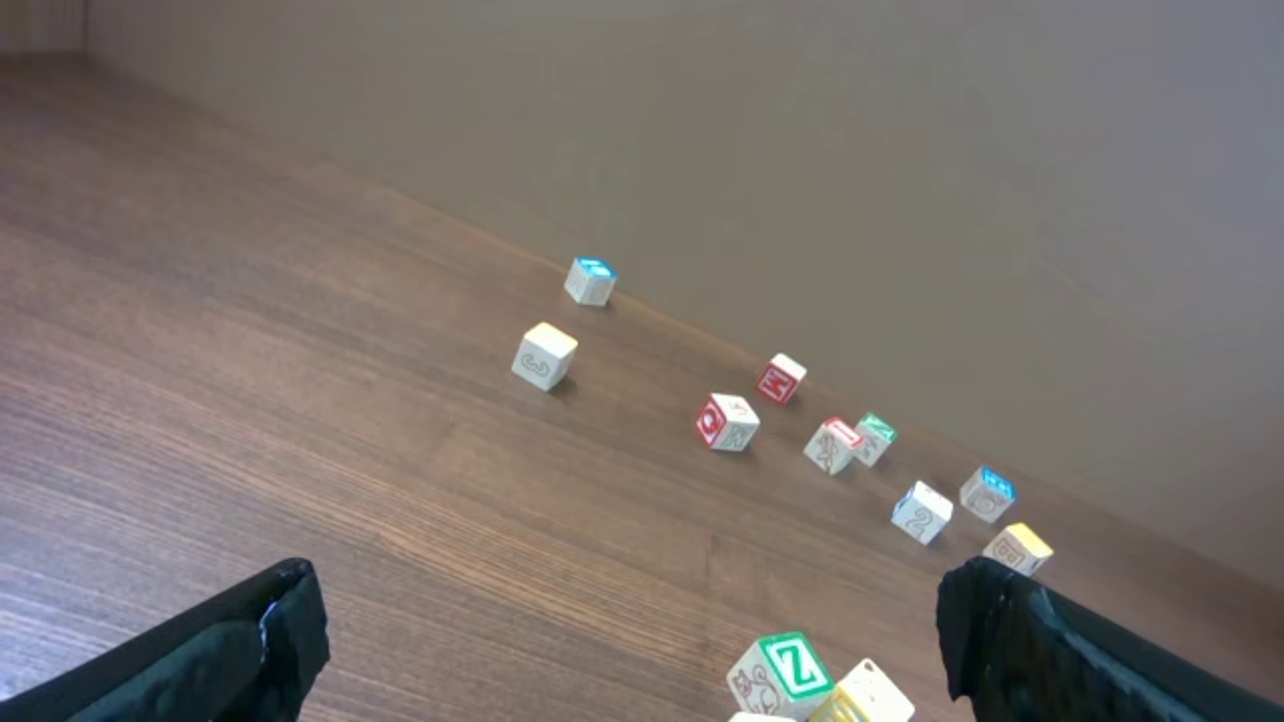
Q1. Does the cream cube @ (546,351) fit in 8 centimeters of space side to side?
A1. yes

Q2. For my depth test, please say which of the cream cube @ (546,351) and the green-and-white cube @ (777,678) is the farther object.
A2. the cream cube

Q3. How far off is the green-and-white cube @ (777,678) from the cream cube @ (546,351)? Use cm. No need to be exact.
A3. 24 centimeters

